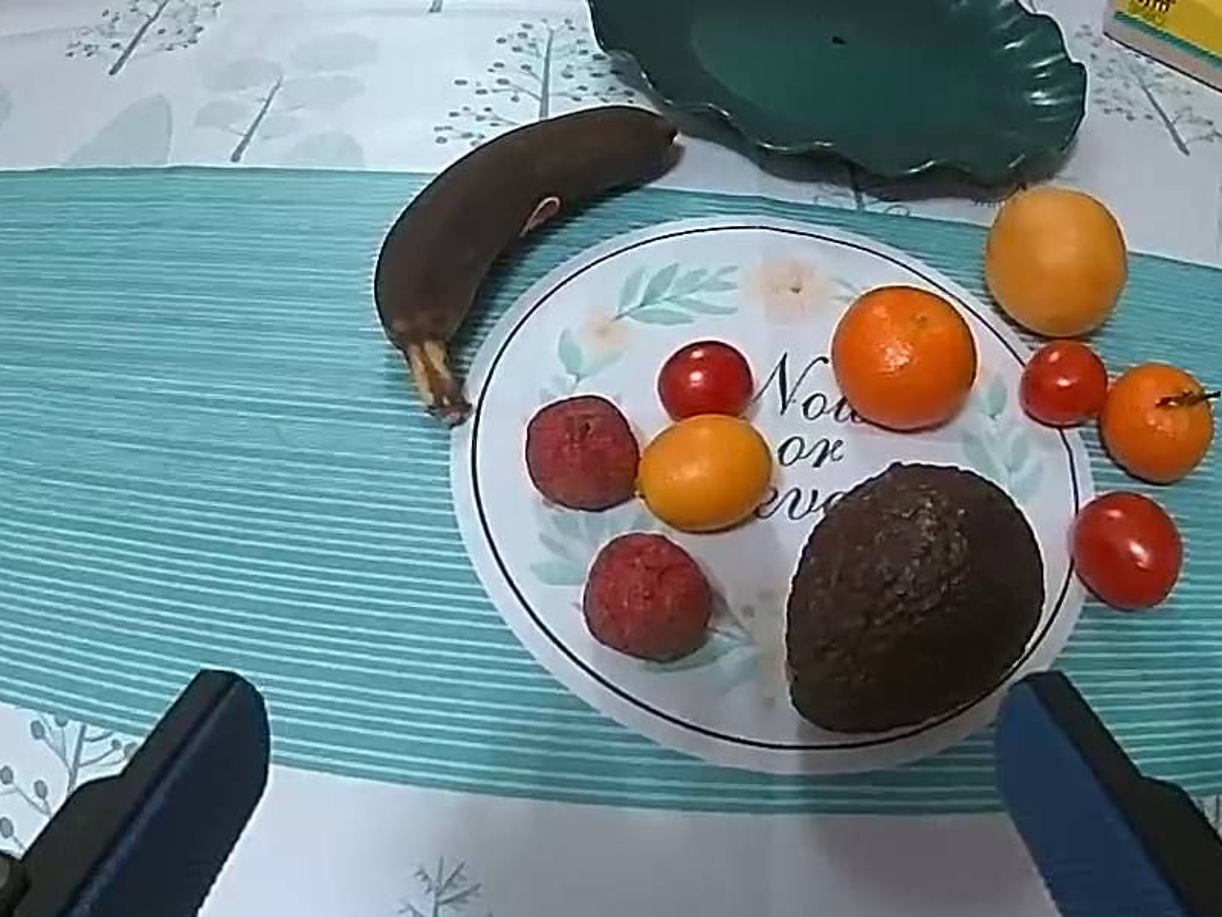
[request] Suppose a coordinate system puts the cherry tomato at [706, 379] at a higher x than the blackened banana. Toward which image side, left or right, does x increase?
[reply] right
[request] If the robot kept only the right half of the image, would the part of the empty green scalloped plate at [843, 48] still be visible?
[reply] yes
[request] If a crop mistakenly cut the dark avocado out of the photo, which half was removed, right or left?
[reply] right
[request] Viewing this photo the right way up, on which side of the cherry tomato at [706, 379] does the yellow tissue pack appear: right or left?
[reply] right
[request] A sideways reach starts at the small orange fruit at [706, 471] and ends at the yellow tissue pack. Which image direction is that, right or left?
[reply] right
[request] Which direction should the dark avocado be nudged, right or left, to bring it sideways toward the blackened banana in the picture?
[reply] left
